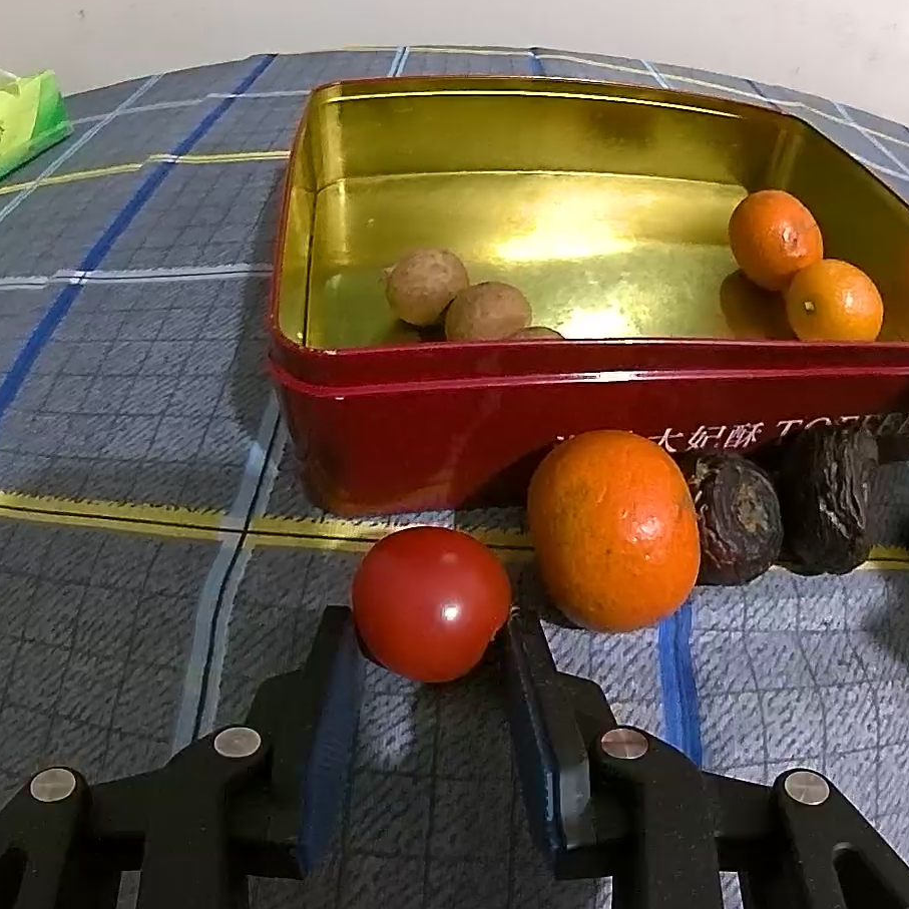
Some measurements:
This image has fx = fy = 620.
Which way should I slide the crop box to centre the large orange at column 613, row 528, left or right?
right
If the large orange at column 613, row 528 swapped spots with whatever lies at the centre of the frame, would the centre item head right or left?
right
